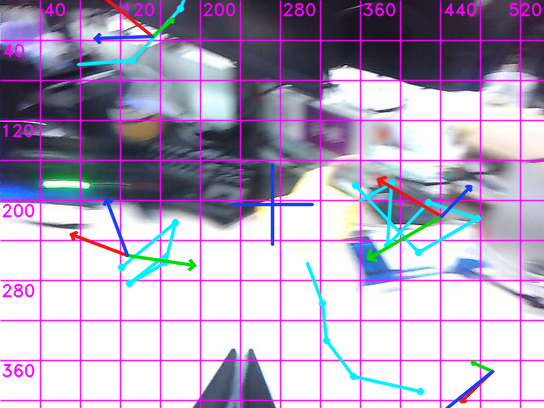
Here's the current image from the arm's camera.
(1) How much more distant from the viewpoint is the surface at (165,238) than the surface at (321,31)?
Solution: 199 mm
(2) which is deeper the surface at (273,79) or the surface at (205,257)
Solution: The surface at (205,257)
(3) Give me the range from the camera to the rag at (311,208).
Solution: 641 mm
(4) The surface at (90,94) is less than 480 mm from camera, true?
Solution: No
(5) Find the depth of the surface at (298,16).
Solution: 435 mm
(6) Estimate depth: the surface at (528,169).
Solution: 504 mm
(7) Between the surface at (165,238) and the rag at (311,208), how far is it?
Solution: 242 mm
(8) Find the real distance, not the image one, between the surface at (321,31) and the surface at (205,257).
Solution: 352 mm
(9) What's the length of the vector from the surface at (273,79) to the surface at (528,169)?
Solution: 351 mm
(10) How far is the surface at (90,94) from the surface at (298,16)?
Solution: 536 mm
